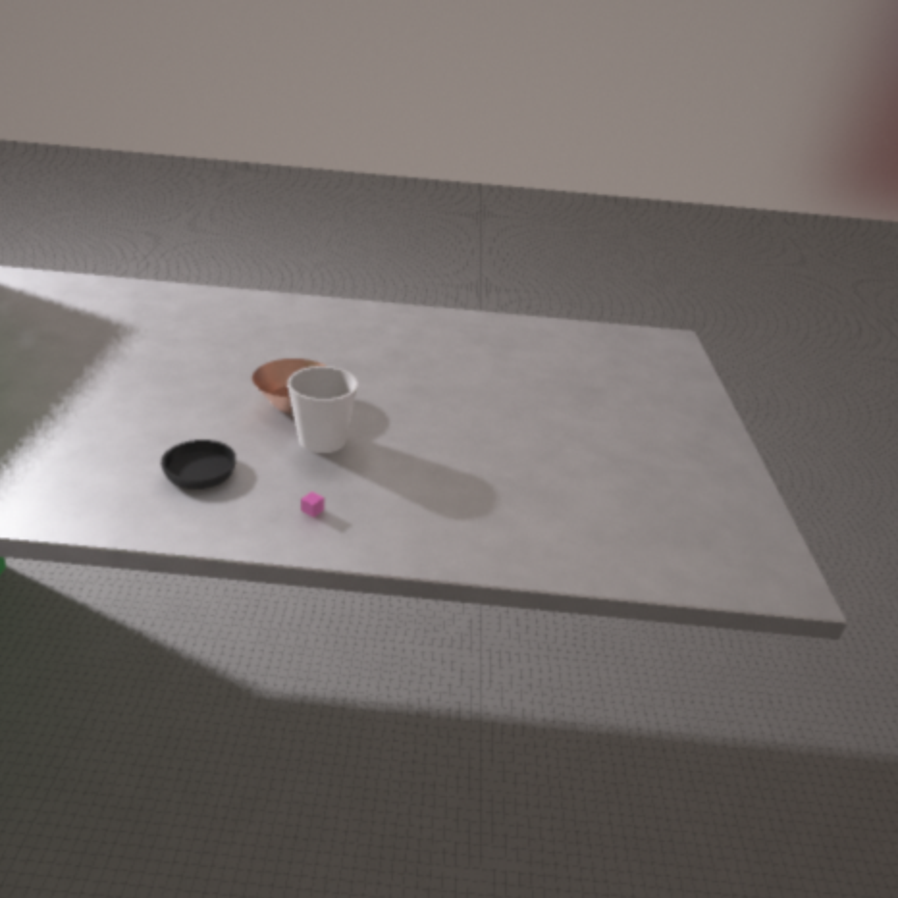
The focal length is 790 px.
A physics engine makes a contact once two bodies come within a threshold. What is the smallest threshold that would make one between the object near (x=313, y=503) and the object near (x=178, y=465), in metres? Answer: About 0.11 m
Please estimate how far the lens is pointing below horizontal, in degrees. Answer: About 33 degrees
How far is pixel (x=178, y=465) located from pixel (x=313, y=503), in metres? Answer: About 0.20 m
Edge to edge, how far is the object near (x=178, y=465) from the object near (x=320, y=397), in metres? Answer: About 0.09 m
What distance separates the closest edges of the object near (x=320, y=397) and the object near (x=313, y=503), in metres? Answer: About 0.11 m
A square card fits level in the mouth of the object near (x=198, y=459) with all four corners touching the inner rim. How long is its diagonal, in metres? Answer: About 0.08 m
